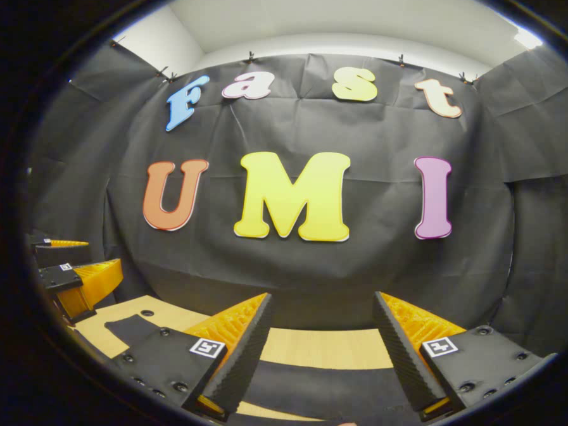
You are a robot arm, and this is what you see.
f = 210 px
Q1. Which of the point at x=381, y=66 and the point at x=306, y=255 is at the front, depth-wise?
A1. the point at x=306, y=255

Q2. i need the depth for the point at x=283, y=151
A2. about 65.0 centimetres

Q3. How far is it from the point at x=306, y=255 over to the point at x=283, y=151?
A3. about 38.6 centimetres

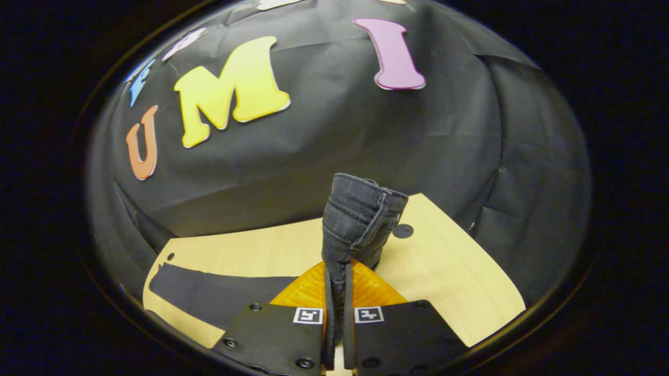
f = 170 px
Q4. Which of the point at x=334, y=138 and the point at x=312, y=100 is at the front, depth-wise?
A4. the point at x=312, y=100

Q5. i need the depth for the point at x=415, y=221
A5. about 37.6 centimetres

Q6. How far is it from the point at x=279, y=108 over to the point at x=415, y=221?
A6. about 44.2 centimetres

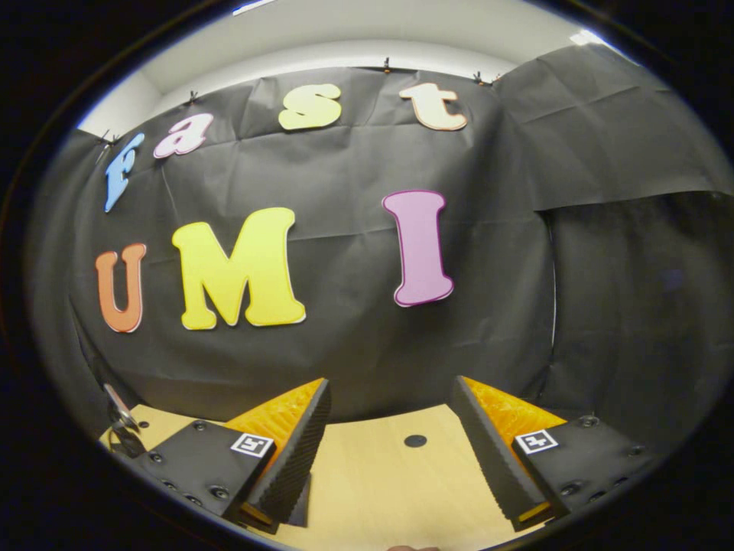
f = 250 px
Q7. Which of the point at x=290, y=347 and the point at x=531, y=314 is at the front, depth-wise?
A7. the point at x=290, y=347

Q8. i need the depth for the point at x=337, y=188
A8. about 64.5 centimetres

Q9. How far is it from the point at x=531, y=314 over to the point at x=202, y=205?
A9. about 113.0 centimetres

